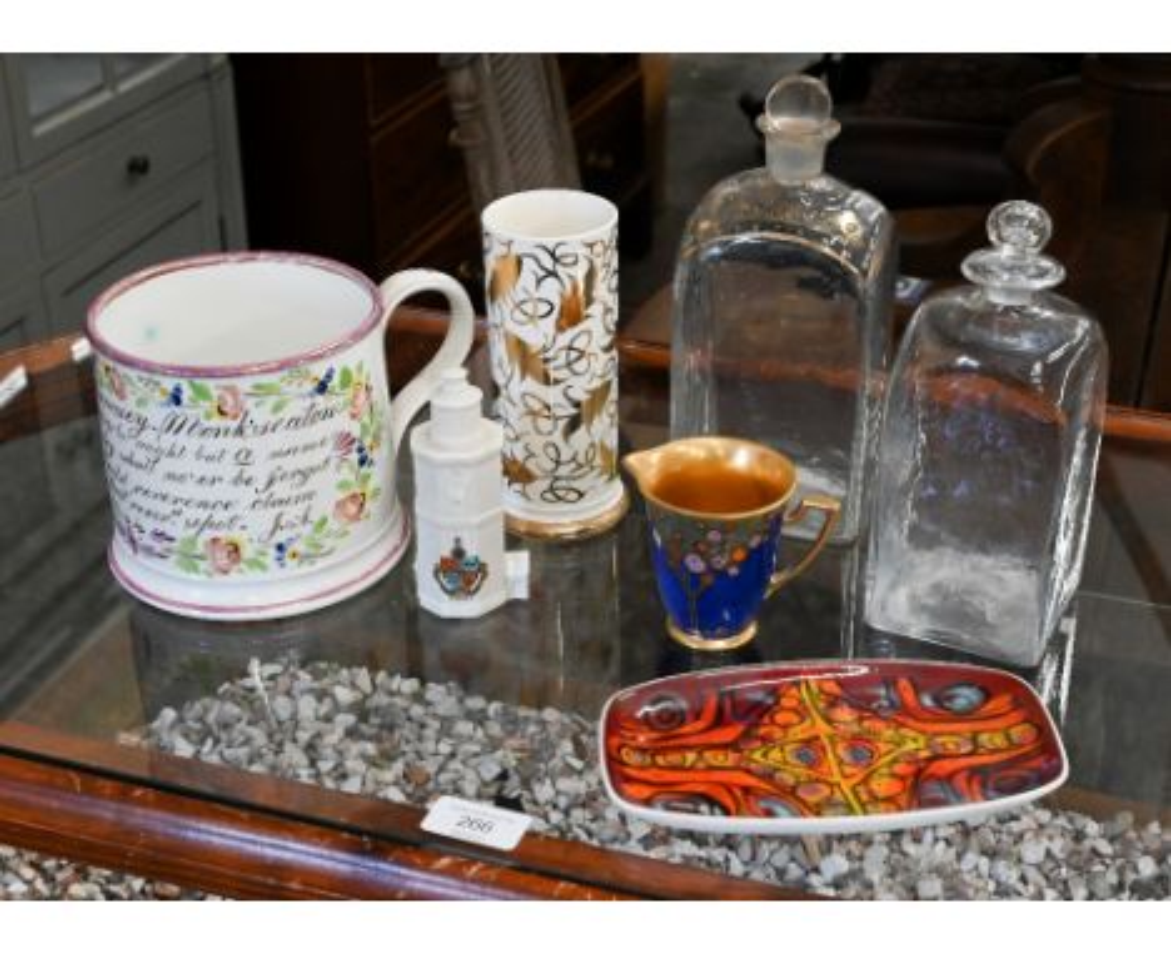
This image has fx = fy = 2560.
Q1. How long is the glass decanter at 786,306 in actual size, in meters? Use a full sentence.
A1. Judging from the image, the glass decanter at 786,306 is about 0.24 m long.

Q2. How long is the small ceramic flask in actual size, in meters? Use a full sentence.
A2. Judging from the image, the small ceramic flask is about 0.12 m long.

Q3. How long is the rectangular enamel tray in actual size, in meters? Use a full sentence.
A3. Judging from the image, the rectangular enamel tray is about 0.22 m long.

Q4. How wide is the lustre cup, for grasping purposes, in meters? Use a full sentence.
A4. A grasp on the lustre cup requires a jaw opening of about 0.10 m.

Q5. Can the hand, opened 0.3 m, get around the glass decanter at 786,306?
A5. yes

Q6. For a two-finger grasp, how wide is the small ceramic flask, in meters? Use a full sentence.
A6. The true width of the small ceramic flask is 0.04 m.

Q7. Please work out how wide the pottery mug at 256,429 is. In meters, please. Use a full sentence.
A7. The pottery mug at 256,429 has a width of 0.18 m.

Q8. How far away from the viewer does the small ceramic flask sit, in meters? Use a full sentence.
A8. The distance between the lens and the small ceramic flask is 1.27 m.

